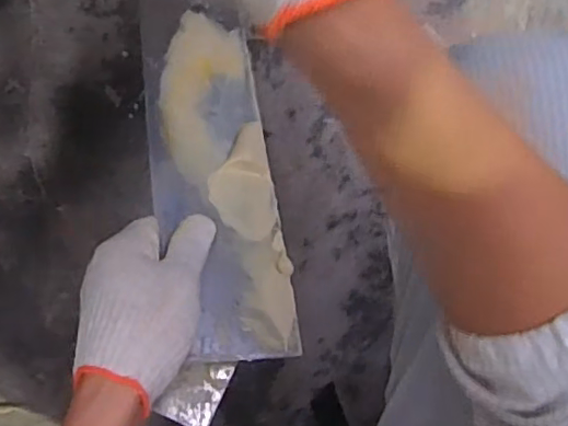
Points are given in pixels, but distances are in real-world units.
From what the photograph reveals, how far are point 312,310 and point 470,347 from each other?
450 mm

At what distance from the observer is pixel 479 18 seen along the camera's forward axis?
72.6 centimetres

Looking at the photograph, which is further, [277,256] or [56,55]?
[56,55]

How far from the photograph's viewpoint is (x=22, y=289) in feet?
2.217

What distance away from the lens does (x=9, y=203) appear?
25.79 inches

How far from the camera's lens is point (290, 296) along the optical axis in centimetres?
44.6

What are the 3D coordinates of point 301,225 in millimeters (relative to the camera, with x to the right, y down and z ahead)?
(20, 14, 706)

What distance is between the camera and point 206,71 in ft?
1.717

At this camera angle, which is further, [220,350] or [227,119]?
[227,119]

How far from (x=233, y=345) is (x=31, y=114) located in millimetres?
395

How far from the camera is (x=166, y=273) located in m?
0.376

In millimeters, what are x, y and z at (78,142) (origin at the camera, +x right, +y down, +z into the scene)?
(-226, -77, 673)

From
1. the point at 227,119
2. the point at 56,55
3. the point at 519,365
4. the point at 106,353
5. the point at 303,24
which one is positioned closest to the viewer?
the point at 303,24

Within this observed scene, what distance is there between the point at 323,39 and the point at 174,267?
0.221m

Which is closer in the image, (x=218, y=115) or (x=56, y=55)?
(x=218, y=115)

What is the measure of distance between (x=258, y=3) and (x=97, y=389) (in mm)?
248

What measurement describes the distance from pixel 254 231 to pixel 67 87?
1.069 ft

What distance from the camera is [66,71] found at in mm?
660

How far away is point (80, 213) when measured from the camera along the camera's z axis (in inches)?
27.10

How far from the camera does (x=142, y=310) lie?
36.1 cm

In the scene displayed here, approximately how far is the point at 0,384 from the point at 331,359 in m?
0.372

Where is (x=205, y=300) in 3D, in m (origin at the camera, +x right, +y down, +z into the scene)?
(-0.054, 0.060, 0.418)

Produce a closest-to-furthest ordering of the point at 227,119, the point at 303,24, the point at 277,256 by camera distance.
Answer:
the point at 303,24 → the point at 277,256 → the point at 227,119
